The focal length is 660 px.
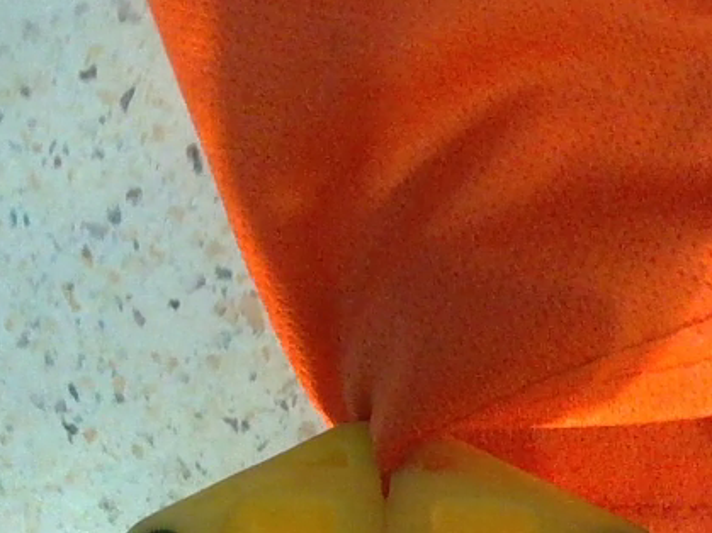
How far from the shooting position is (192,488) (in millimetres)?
110

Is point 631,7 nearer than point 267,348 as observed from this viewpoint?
Yes

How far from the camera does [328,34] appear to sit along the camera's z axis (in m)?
0.09

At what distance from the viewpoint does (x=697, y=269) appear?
3.14 inches

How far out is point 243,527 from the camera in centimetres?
7.0

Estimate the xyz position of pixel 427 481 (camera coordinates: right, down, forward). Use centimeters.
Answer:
(0.8, 2.4, 7.5)

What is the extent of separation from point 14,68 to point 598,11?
8.8 cm

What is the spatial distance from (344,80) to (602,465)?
6.3 cm

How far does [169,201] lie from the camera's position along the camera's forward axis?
10.1 cm

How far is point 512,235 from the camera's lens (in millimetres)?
86

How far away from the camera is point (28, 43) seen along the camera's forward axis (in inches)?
4.04

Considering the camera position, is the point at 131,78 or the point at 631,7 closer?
the point at 631,7

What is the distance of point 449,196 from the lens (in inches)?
3.45

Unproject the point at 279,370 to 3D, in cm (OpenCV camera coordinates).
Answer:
(-1.1, 1.6, 10.1)

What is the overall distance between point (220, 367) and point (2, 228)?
1.74 inches

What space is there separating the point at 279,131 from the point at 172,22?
0.02 m

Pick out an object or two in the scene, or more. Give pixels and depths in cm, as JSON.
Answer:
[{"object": "orange t-shirt", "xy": [548, 123], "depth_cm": 8.2}]
